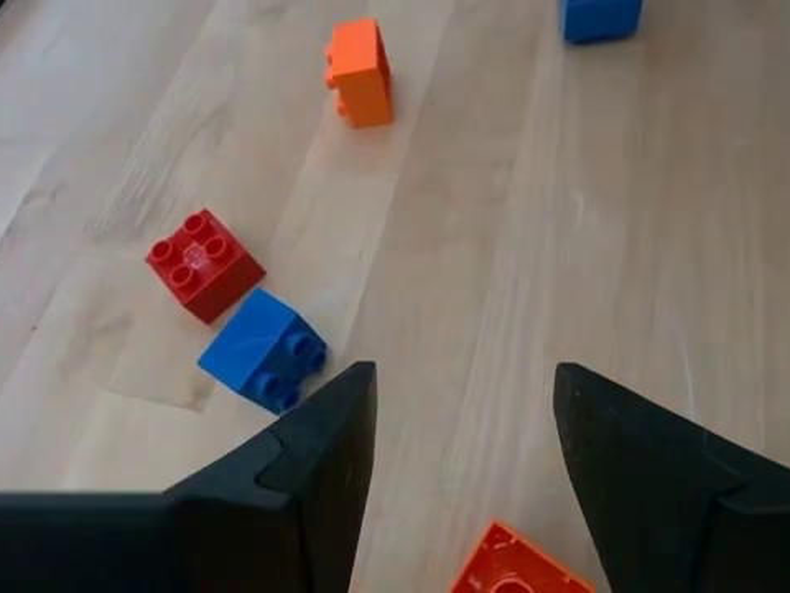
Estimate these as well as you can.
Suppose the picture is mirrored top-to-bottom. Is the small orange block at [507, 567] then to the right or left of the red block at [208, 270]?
Right.
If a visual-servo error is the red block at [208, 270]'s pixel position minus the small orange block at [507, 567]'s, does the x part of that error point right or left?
Left.
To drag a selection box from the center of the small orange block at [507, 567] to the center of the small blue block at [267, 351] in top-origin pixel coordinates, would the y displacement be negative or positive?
Negative.
